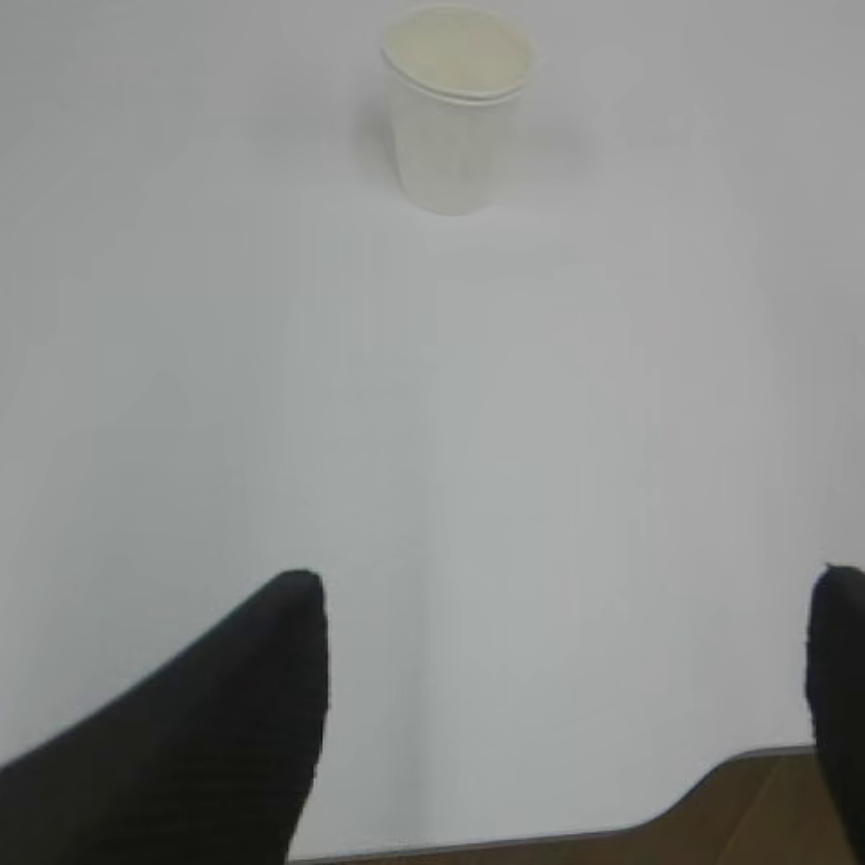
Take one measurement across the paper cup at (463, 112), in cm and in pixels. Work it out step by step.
Real span ~ 6.2 cm
Edges: (386, 85), (506, 127)
Span in pixels = sqrt((506 - 386)**2 + (127 - 85)**2) = 127 px
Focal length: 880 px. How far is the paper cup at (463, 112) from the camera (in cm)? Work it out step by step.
Distance = focal length * real span / span in pixels = 880 * 6.2 / 127 = 43.0 cm
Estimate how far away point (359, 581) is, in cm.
37.2
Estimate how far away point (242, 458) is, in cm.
39.2
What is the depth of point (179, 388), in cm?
40.5
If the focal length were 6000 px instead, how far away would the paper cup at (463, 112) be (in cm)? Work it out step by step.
Distance = focal length * real span / span in pixels = 6000 * 6.2 / 127 = 292.9 cm
